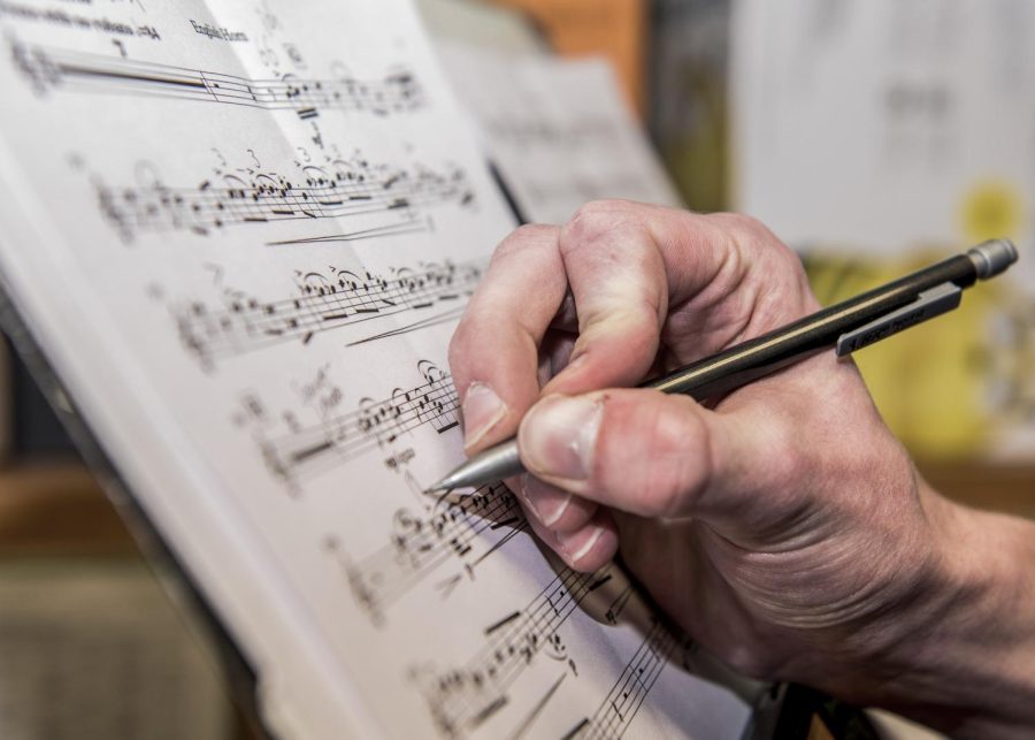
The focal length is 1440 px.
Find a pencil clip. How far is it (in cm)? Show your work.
Location: (902, 318)
Edges: (836, 350), (961, 289)
Size in pixels = sqrt((961 - 836)^2 + (350 - 289)^2) = 139 px
Physical size ≈ 3.0 cm
Depth = focal length * physical size / size in pixels = 1440 * 3.0 / 139 = 31.1 cm
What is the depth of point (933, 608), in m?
0.32
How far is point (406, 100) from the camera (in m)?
0.33
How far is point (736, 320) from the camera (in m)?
0.31
